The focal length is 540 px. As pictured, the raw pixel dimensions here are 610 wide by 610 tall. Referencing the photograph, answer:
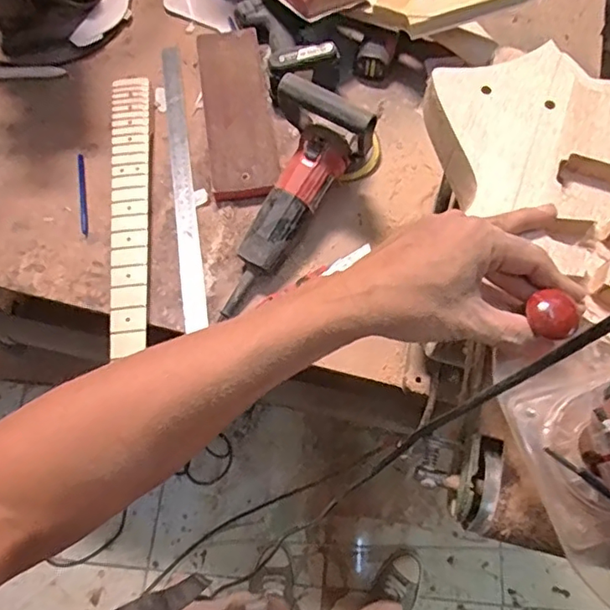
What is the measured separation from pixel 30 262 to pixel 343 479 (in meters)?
0.87

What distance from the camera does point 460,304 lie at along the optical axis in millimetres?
325

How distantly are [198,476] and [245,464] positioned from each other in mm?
115

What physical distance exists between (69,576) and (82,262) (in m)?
0.84

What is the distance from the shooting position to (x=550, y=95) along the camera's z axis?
43.5 cm

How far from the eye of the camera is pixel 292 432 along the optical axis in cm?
132.3

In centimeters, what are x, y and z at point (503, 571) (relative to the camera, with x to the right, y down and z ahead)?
(44.4, 59.8, 120.7)

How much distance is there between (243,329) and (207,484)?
1.07 meters

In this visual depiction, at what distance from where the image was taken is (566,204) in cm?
39.8

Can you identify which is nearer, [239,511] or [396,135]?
[396,135]

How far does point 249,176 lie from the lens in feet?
2.48

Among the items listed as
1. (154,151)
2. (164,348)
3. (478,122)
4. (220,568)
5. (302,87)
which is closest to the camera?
(164,348)

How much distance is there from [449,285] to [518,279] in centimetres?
5.9

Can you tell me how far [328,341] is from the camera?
325mm

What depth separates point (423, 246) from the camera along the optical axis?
0.33m

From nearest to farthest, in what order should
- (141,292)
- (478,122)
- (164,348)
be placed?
(164,348)
(478,122)
(141,292)

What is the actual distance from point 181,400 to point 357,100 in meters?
0.67

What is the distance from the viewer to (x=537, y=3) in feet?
2.92

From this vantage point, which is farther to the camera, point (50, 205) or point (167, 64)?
point (167, 64)

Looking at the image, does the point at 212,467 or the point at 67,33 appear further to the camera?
the point at 212,467

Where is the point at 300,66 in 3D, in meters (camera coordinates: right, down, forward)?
(-0.007, -0.339, 0.765)

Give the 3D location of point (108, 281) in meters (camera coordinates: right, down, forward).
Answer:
(-0.260, -0.032, 0.712)

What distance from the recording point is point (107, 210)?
2.438ft
